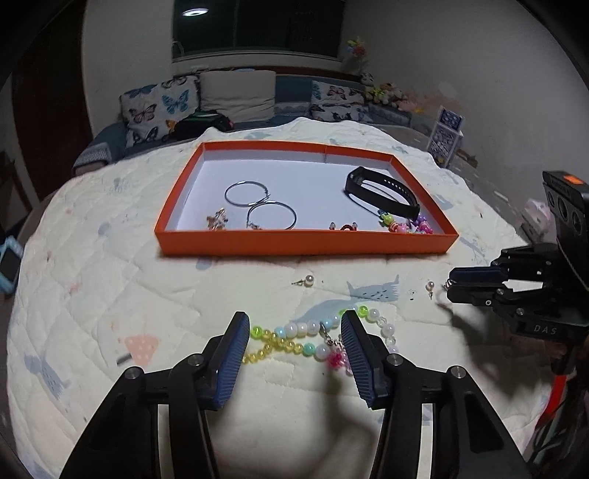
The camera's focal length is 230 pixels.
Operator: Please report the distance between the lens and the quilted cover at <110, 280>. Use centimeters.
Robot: 15.5 centimetres
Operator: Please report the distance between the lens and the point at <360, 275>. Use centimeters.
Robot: 19.0 centimetres
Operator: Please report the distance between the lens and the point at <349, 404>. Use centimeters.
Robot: 11.8 centimetres
